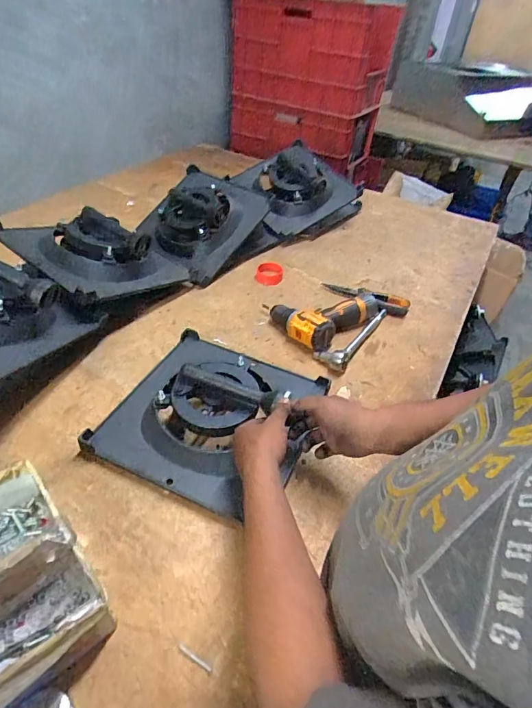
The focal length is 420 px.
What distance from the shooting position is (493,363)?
1.322 meters

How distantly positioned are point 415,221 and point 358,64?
2.009 ft

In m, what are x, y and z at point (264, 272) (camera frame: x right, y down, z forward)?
(-0.003, -0.206, 1.047)

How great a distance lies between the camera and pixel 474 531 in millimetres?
207

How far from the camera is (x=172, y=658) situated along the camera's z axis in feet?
1.467

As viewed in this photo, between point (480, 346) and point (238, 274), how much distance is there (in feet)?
2.772

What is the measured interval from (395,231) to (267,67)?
3.227ft

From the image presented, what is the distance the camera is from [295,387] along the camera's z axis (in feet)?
2.381

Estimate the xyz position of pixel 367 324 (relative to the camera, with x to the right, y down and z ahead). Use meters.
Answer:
(0.219, -0.065, 0.902)

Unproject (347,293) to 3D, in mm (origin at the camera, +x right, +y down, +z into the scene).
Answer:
(197, -147, 1008)

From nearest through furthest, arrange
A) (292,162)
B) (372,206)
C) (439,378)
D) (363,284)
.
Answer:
(439,378)
(363,284)
(292,162)
(372,206)

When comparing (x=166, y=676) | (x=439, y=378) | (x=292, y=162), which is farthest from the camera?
(x=292, y=162)

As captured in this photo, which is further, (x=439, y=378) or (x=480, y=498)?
(x=439, y=378)

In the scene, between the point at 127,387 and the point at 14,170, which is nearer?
the point at 127,387

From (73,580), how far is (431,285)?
0.973 m

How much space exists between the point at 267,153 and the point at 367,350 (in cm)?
134.9

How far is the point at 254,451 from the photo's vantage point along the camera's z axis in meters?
0.499

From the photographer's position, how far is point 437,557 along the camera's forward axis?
0.729 ft

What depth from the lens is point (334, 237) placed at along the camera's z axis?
4.016ft

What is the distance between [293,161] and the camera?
124.3 centimetres

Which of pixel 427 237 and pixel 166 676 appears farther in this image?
pixel 427 237

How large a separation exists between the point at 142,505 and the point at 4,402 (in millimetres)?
276

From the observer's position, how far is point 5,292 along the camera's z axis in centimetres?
60.5
